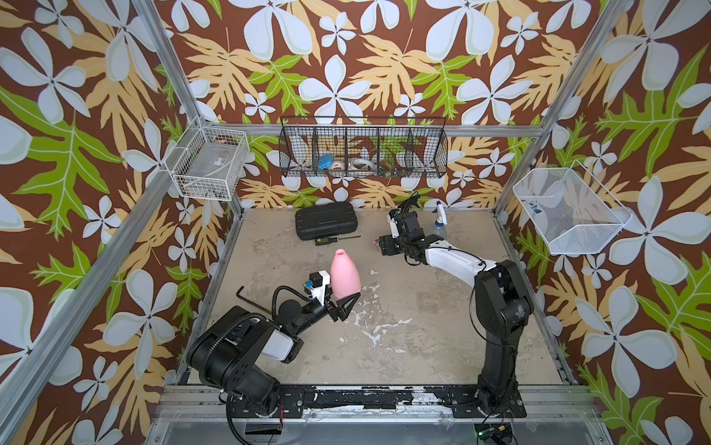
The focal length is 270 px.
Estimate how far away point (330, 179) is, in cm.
114.5
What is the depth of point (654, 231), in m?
0.606
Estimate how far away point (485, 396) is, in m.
0.661
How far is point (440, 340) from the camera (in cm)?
87.2
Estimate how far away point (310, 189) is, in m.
1.189
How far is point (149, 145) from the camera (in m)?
0.729
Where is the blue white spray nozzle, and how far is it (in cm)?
(440, 211), 98.2 cm
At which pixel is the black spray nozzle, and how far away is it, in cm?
(404, 207), 104.9 cm
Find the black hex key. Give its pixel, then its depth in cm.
(242, 297), 95.8 cm
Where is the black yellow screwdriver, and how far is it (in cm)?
(319, 241), 109.2 cm
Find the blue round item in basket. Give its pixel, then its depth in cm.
(324, 162), 96.1 cm
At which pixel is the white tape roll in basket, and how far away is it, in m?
(360, 163), 1.001 m
